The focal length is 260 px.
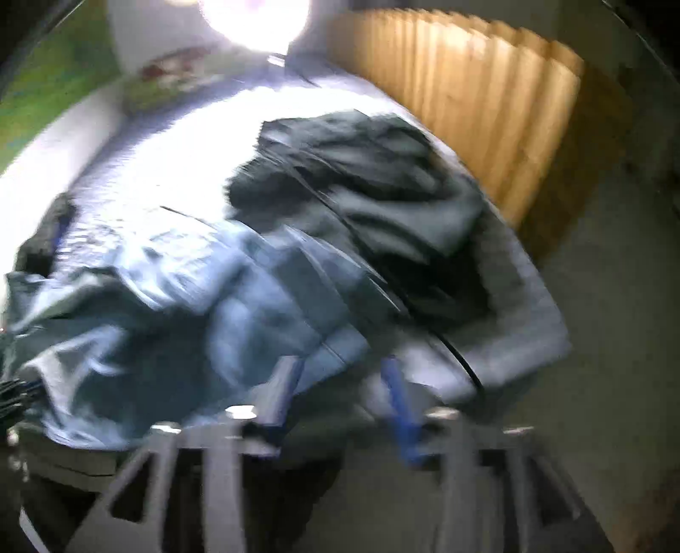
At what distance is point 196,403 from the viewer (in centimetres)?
21.4

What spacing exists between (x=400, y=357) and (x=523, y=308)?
0.486 ft

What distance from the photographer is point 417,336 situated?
227mm

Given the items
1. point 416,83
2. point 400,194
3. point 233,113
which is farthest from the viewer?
point 233,113

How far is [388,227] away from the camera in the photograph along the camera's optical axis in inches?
9.93

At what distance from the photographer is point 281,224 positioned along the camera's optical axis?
0.962 feet

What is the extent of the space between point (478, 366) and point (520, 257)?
15.7 cm

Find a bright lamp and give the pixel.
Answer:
(254, 16)

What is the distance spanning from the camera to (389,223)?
9.93 inches

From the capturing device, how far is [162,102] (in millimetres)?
884

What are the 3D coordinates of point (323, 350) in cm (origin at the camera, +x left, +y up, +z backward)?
(1.5, -4.7, -22.5)

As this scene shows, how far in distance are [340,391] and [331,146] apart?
0.991 feet

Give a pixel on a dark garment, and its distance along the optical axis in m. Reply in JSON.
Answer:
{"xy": [374, 204], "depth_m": 0.274}

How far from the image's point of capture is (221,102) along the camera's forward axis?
62.1 centimetres

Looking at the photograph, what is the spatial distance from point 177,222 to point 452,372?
1.310ft

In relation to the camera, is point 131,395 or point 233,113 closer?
point 131,395

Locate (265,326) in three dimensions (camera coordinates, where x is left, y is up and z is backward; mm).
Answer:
(66, -27, -225)

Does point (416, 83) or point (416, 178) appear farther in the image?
point (416, 83)

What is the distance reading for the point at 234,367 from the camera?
21.1 centimetres
